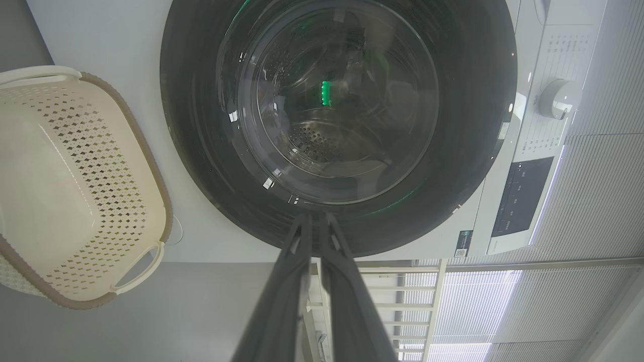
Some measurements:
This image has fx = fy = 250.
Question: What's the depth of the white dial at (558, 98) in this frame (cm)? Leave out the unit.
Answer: 37.6

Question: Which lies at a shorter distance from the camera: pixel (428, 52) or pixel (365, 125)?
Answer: pixel (428, 52)

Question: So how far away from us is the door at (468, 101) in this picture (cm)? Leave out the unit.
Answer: 34.9

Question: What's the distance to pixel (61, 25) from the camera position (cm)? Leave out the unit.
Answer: 37.3

